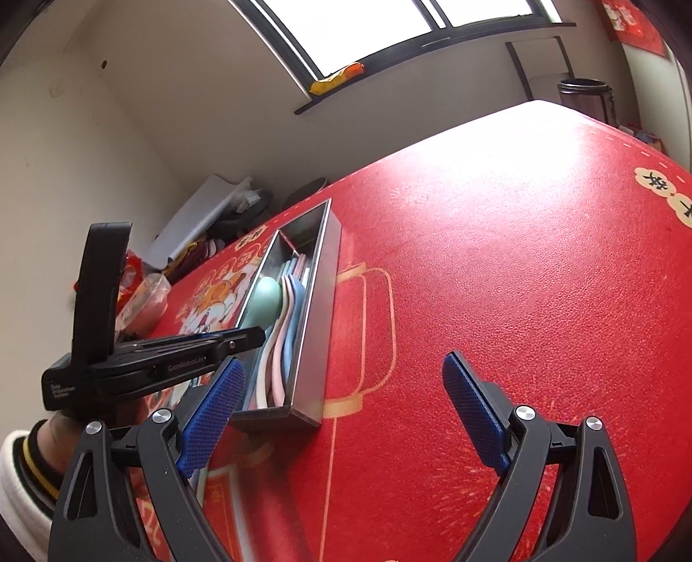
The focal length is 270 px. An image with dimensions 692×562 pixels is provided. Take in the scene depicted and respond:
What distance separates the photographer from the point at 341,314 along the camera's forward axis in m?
0.24

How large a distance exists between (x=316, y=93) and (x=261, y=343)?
3.820 feet

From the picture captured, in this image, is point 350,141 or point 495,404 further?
point 350,141

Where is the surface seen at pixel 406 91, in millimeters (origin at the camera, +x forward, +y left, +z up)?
(947, -263, 813)

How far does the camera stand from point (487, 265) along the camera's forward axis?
0.618ft

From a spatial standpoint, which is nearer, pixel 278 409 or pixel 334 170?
pixel 278 409

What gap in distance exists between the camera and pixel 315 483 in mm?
135

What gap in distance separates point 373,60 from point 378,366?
125.1cm

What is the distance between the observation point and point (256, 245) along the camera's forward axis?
52.4 centimetres

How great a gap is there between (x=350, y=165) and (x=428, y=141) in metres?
0.80

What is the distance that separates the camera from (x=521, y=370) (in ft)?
0.40

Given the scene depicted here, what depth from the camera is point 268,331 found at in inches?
9.63

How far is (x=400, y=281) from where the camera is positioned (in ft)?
0.76

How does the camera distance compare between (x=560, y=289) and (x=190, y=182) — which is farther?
(x=190, y=182)

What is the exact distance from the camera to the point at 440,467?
11.0 cm

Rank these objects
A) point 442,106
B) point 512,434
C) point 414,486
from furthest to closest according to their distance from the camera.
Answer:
1. point 442,106
2. point 414,486
3. point 512,434

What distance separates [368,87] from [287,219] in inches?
33.30

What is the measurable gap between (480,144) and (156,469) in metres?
0.46

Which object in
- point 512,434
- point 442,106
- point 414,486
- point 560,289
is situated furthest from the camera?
point 442,106

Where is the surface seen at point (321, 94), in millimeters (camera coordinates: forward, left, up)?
(981, 102, 808)

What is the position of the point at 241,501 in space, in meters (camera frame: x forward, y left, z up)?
(0.143, 0.077, -0.164)

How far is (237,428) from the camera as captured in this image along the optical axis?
0.19 m

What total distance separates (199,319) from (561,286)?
49.4 cm
